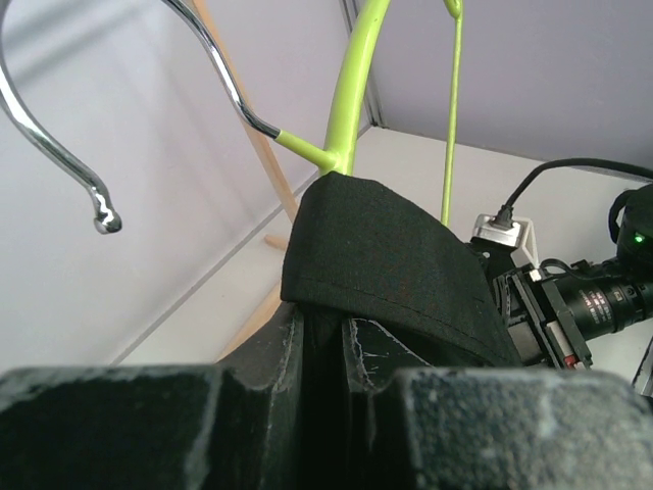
Determine whether pixel x=401, y=299 or pixel x=454, y=249 is closer to the camera.
pixel x=401, y=299
Quick sanity check: pixel x=540, y=47 more than 20 inches out from the camera? Return a boolean.
true
what is distance of pixel x=182, y=228 to the camera
Report lengths in inches. Digits only.
31.4
Let me know whether pixel x=495, y=221 is farther from the camera than 8 inches. Return a boolean.
true
Who's closer to the camera, pixel x=290, y=322 or pixel x=518, y=125?
pixel x=290, y=322
How far would I have to move to get from pixel x=518, y=125 to pixel x=540, y=47 in a straight line? Report lengths in inches. Digits only.
6.5
